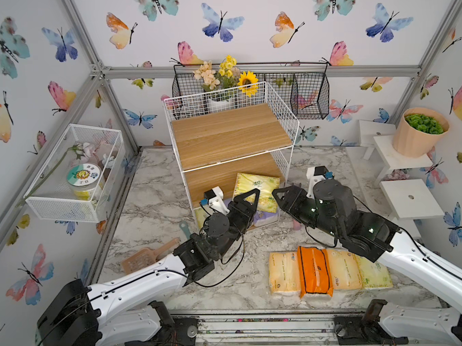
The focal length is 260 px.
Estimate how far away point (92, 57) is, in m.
0.893
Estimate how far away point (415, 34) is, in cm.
86.4
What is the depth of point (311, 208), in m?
0.579
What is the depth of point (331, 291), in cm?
77.6
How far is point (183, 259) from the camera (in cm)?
56.2
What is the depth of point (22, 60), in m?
0.659
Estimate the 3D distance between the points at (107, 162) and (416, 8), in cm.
106.5
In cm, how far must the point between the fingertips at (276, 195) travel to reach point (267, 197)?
2.3
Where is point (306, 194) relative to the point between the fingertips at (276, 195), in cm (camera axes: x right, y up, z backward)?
6.1, 1.0, 8.6
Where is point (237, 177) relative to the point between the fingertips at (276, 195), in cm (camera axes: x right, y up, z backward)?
-10.7, 4.6, -3.8
